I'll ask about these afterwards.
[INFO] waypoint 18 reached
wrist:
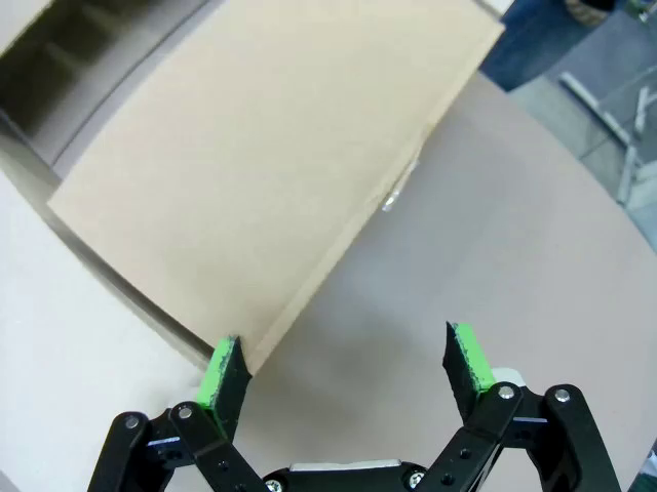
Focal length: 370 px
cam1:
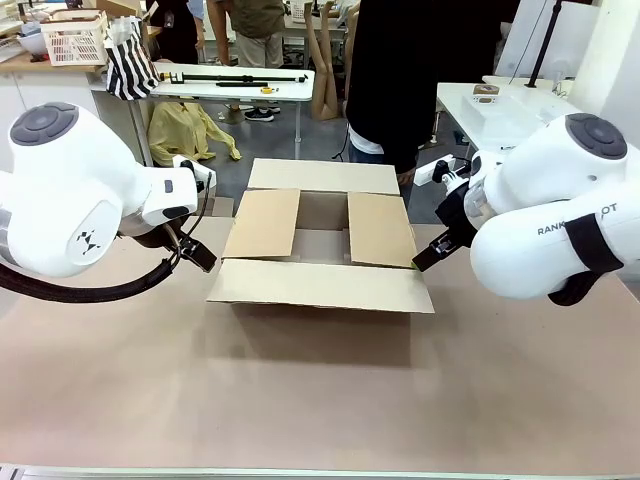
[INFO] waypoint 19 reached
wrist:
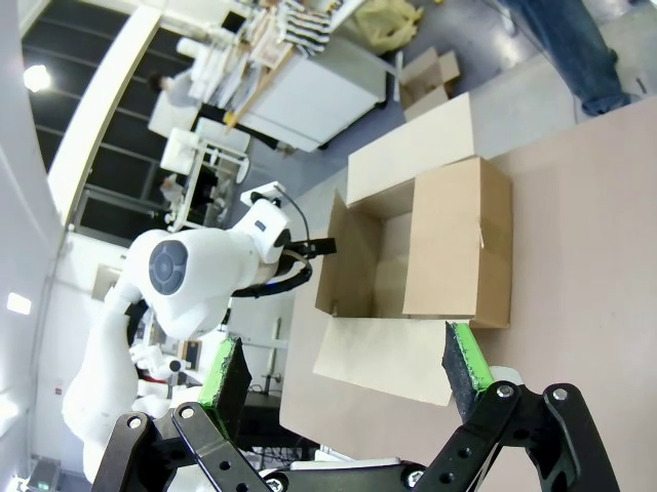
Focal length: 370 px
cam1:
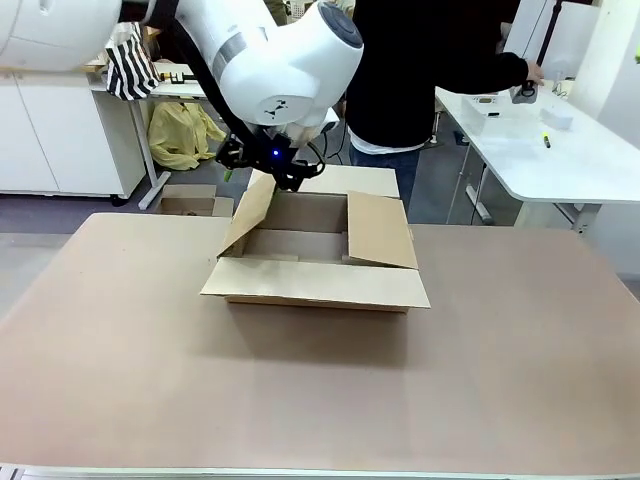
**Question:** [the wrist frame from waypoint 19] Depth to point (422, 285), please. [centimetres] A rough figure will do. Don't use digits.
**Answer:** fifty-seven centimetres

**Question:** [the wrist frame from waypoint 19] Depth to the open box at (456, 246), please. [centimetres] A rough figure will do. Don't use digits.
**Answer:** fifty-three centimetres

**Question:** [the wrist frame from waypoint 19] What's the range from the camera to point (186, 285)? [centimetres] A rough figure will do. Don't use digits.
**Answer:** forty-three centimetres

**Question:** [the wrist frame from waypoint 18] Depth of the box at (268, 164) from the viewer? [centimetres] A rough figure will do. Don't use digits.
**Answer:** fifteen centimetres

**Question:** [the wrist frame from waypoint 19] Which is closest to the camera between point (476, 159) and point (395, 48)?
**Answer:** point (476, 159)

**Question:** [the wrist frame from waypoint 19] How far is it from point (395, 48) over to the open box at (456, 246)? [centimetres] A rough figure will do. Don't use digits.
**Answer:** two hundred sixty-six centimetres

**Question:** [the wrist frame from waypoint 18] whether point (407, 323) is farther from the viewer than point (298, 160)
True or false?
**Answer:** true

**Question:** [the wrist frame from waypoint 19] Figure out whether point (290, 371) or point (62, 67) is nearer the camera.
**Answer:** point (290, 371)

